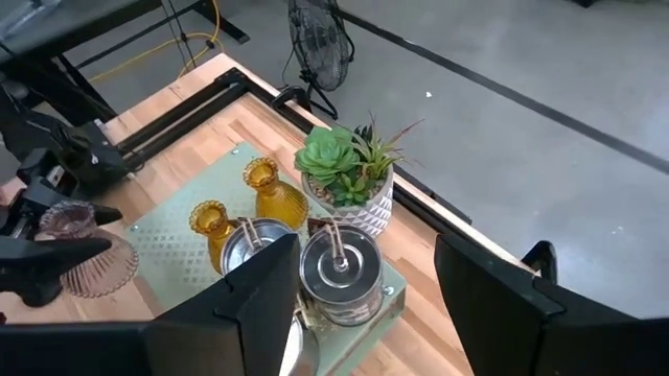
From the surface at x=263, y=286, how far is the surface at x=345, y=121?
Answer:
About 74.5 in
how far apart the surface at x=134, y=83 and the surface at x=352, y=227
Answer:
About 102.3 in
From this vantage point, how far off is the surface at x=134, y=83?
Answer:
About 92.1 in
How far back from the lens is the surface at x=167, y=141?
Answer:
About 28.9 in
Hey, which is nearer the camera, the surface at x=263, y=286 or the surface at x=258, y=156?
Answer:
The surface at x=263, y=286
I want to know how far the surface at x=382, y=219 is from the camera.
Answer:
About 20.1 in
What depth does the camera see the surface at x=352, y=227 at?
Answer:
About 12.6 in
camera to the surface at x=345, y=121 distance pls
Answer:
About 75.5 in
